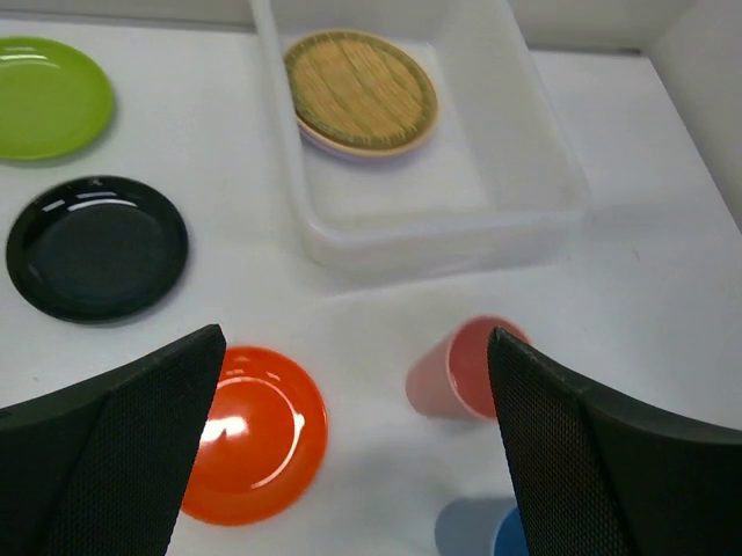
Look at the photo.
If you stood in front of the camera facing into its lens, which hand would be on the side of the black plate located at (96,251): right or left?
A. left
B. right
B
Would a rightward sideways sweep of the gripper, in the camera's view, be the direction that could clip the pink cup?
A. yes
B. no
A
